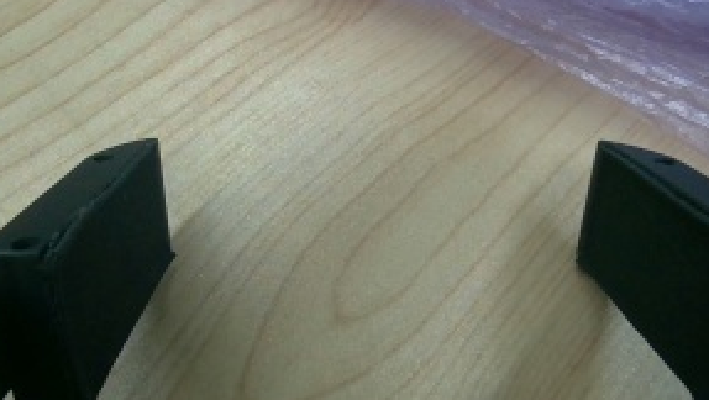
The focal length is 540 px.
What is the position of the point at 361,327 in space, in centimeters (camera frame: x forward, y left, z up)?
(9.8, -0.1, -2.3)

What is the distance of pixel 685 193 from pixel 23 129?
0.12 meters

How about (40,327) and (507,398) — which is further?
(507,398)

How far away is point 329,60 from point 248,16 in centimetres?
2.3

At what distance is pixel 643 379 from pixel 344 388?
0.05 m

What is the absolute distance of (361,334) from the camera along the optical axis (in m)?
0.10

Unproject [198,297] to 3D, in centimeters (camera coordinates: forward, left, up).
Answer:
(9.9, 2.9, -1.8)

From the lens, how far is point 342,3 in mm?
127

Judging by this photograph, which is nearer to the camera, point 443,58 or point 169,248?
point 169,248

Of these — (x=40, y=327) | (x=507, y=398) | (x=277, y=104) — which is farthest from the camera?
(x=277, y=104)

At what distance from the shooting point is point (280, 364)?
0.313 ft

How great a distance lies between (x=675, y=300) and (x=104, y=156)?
0.275 feet

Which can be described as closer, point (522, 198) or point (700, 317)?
point (700, 317)

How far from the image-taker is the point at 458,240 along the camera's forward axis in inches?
4.15

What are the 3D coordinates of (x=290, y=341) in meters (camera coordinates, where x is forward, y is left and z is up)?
(0.097, 0.012, -0.025)

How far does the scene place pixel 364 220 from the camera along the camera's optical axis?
106 mm

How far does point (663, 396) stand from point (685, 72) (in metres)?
0.07

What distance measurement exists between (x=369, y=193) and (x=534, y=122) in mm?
40

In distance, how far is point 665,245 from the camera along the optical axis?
0.07 meters

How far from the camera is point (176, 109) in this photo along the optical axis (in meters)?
0.11

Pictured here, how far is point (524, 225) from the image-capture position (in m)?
0.11

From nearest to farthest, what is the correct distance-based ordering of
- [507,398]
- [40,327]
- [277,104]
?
[40,327] → [507,398] → [277,104]

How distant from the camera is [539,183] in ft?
0.36
